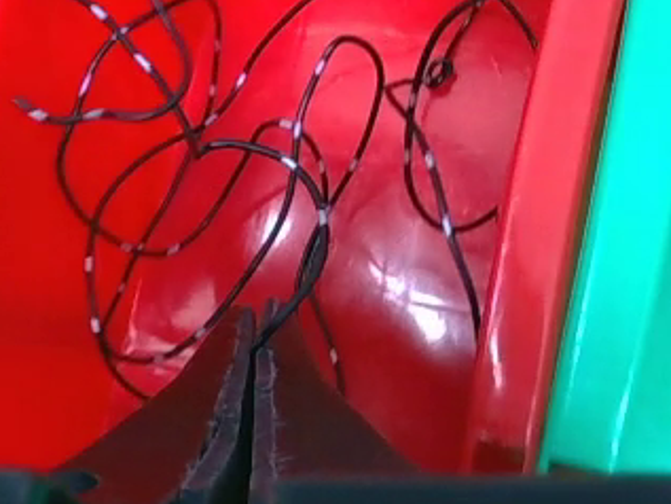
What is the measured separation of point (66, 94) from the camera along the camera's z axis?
0.580 ft

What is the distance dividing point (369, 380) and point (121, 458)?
0.118 meters

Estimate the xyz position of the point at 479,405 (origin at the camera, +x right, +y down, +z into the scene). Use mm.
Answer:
(19, 21, 116)

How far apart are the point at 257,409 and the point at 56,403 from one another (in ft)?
0.363

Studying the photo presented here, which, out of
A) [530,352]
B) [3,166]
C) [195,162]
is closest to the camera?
[530,352]

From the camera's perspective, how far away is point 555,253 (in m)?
0.117

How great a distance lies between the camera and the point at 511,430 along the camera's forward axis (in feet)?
0.374

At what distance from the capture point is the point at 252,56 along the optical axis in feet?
0.707

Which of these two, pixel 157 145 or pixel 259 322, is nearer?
pixel 259 322

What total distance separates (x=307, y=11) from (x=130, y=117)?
0.183 feet

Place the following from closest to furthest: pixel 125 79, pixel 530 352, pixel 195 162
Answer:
pixel 530 352 < pixel 125 79 < pixel 195 162

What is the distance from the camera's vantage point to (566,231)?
117 mm

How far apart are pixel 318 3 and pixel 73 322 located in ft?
0.333

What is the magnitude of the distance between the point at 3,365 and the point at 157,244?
0.180ft

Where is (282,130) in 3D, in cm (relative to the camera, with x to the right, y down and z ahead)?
(-1.4, -3.1, 21.2)

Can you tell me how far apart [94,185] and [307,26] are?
6.9 cm

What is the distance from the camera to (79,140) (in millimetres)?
183

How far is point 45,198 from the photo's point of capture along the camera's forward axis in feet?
0.580

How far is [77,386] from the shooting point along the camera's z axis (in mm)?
197

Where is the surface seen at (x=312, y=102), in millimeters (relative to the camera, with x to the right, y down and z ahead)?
(-6, -38, 211)

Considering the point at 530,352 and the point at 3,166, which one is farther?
the point at 3,166

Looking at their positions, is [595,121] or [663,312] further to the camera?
[663,312]

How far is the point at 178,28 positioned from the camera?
20.4 centimetres
